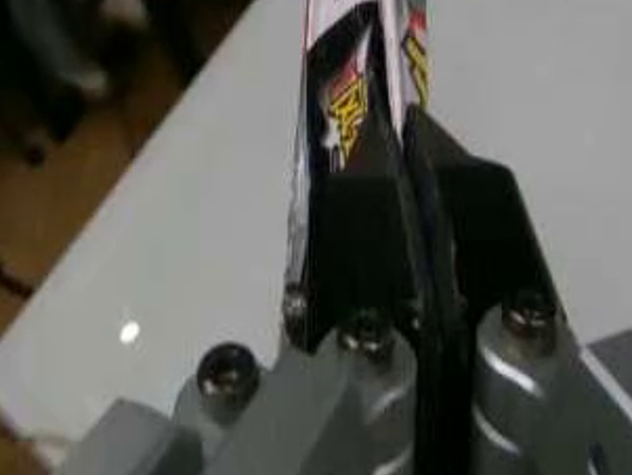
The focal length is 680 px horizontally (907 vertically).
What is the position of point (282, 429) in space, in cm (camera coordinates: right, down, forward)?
(-0.4, 1.5, 7.5)

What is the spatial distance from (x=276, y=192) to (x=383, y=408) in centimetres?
33.2

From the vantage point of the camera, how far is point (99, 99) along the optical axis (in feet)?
7.183

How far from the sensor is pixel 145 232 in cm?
44.5

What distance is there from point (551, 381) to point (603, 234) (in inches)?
9.65

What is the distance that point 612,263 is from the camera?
298mm

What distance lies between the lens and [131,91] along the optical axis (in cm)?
215.2

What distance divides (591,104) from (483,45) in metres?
0.080

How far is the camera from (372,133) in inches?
4.82

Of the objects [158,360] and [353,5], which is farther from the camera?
[158,360]

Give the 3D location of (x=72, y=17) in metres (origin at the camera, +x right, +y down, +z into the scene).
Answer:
(-0.728, -0.493, 2.003)

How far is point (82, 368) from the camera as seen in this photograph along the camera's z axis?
40.2 cm

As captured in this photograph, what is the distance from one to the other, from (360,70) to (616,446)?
0.250 ft

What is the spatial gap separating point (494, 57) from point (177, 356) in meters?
0.223

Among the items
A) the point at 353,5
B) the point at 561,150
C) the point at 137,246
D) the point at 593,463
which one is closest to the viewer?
the point at 593,463

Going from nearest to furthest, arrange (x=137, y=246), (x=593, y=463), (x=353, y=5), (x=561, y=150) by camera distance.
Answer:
1. (x=593, y=463)
2. (x=353, y=5)
3. (x=561, y=150)
4. (x=137, y=246)

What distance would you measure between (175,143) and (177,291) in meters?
0.110

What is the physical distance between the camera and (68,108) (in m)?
2.154

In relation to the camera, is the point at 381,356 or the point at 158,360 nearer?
the point at 381,356

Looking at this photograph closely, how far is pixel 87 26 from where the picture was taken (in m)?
2.046

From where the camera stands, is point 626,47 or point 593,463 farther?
point 626,47

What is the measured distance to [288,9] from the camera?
52.0cm

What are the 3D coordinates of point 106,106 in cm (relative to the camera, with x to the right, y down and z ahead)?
(-67.3, -31.8, 217.2)
